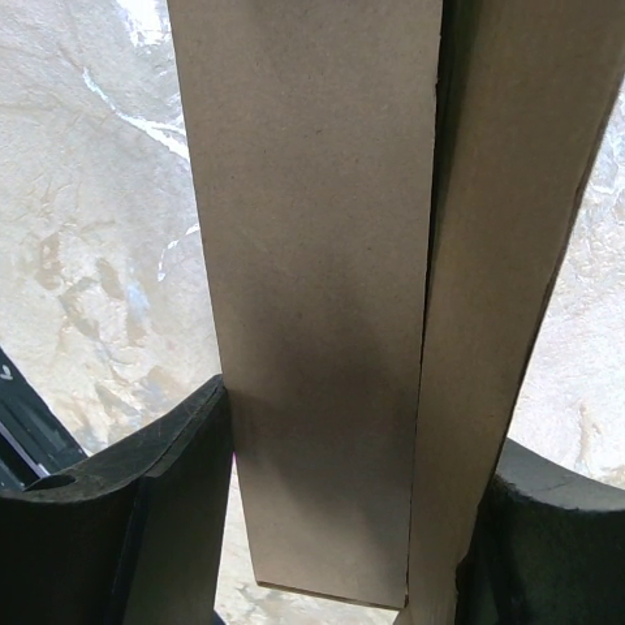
> how much do we shift the wrist sideways to center the fingers on the cardboard at (309, 97)
(in cm) Just the number. Use signs: + is left.
+0.2
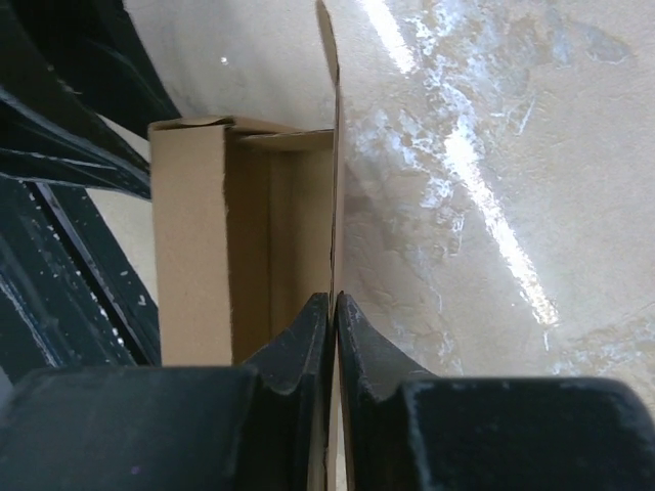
> how much do we shift the wrist sideways to center the fingers on the box at (282, 227)
(in cm) Just the number. Positive means left.
+2.8
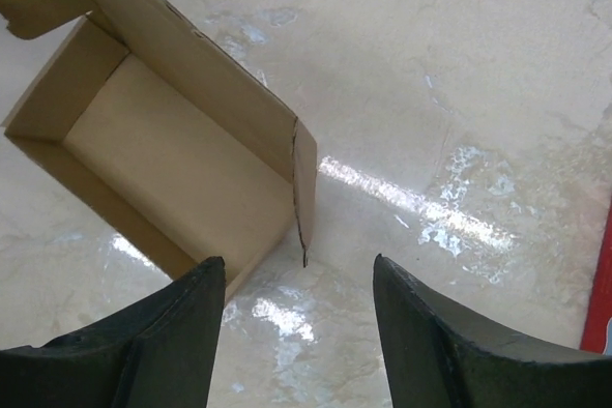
> how much do we shift the wrist sideways to center the fingers on the cardboard at (140, 116)
(in cm) Just the number. Positive means left.
+11.8
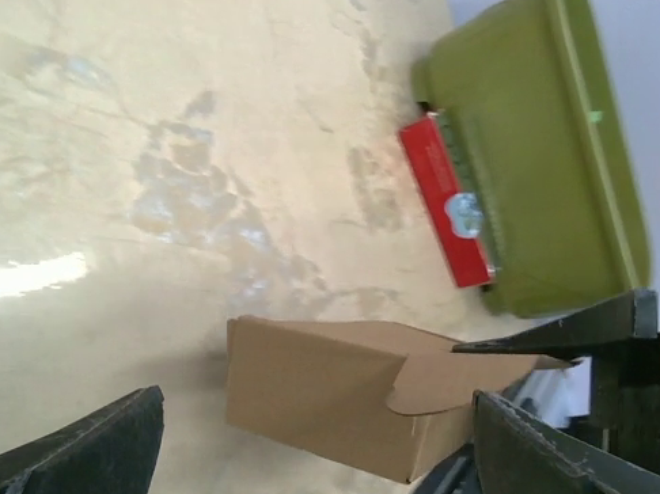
> how much do we shift the wrist sideways to center the fingers on the cardboard at (364, 395)
(in cm) Just the number. Positive means left.
-1.7
